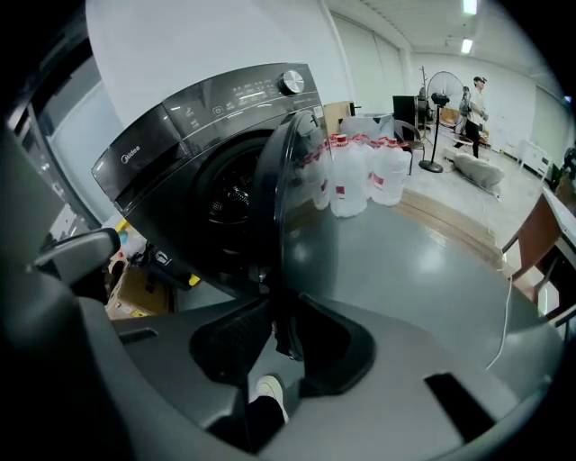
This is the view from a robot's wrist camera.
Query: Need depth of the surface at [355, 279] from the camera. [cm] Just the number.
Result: 64.8
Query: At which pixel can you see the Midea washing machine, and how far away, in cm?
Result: [179, 145], 19.8 cm
